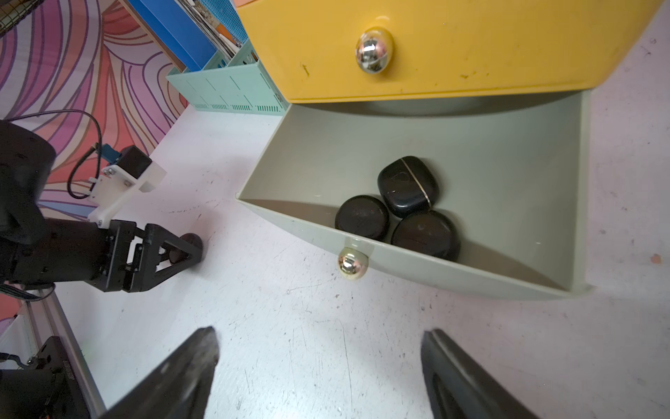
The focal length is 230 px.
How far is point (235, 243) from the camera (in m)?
0.318
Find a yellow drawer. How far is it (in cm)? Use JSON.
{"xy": [485, 47], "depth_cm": 12.5}
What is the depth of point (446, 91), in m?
0.153
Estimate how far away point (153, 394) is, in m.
0.063
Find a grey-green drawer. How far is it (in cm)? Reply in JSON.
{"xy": [312, 175], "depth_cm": 24.9}
